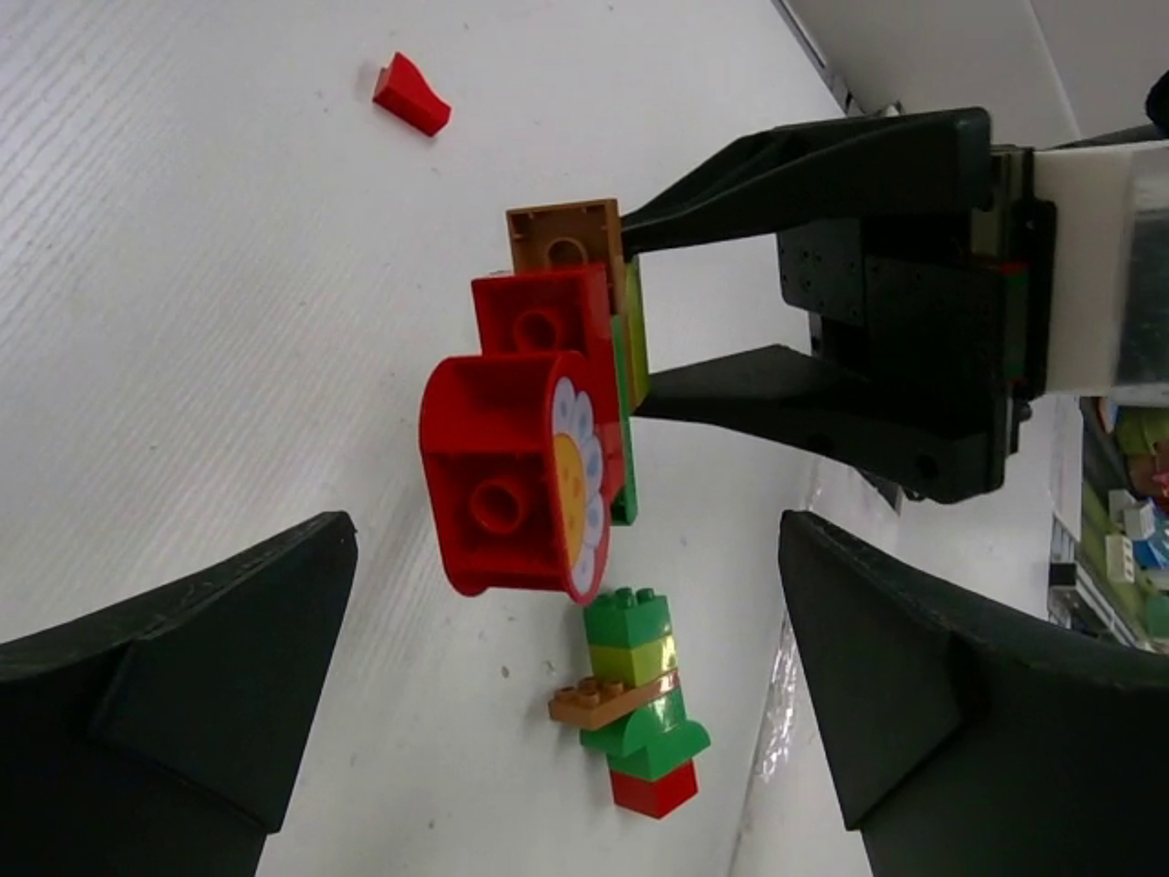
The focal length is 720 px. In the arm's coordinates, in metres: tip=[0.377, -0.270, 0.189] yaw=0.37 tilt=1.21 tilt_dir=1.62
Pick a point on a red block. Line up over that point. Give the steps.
Red block: at (514, 455)
Where the gripper would land: (509, 532)
Error right in the picture: about -0.006 m
Error up in the picture: about 0.016 m
Picture right, in the arm's axes = (cos(yaw), sin(yaw)) = (cos(0.37), sin(0.37)) = (0.932, 0.362)
Picture up, in the arm's axes = (-sin(yaw), cos(yaw)) = (-0.362, 0.932)
Move = error right * picture right + error up * picture up = -0.006 * (0.932, 0.362) + 0.016 * (-0.362, 0.932) = (-0.011, 0.013) m
Target = tip + move = (0.377, -0.270) + (-0.011, 0.013) = (0.366, -0.257) m
Length of the move = sqrt((-0.011)^2 + 0.013^2) = 0.017 m
Lined up to begin with (within 0.02 m)? 0.017 < 0.02, so yes
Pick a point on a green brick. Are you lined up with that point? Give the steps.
Green brick: at (627, 620)
Where the gripper would land: (509, 532)
Error right in the picture: about 0.156 m
Error up in the picture: about -0.025 m
Picture right, in the arm's axes = (cos(yaw), sin(yaw)) = (cos(0.37), sin(0.37)) = (0.932, 0.362)
Picture up, in the arm's axes = (-sin(yaw), cos(yaw)) = (-0.362, 0.932)
Move = error right * picture right + error up * picture up = 0.156 * (0.932, 0.362) + (-0.025) * (-0.362, 0.932) = (0.154, 0.033) m
Target = tip + move = (0.377, -0.270) + (0.154, 0.033) = (0.531, -0.237) m
Length of the move = sqrt(0.154^2 + 0.033^2) = 0.157 m
Lined up (within 0.02 m)? 0.157 >= 0.02, so no
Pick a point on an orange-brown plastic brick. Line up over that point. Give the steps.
Orange-brown plastic brick: at (594, 704)
Where the gripper would land: (509, 532)
Error right in the picture: about 0.138 m
Error up in the picture: about -0.063 m
Picture right, in the arm's axes = (cos(yaw), sin(yaw)) = (cos(0.37), sin(0.37)) = (0.932, 0.362)
Picture up, in the arm's axes = (-sin(yaw), cos(yaw)) = (-0.362, 0.932)
Move = error right * picture right + error up * picture up = 0.138 * (0.932, 0.362) + (-0.063) * (-0.362, 0.932) = (0.151, -0.009) m
Target = tip + move = (0.377, -0.270) + (0.151, -0.009) = (0.528, -0.279) m
Length of the move = sqrt(0.151^2 + (-0.009)^2) = 0.151 m
Lined up to begin with (within 0.02 m)? 0.151 >= 0.02, so no
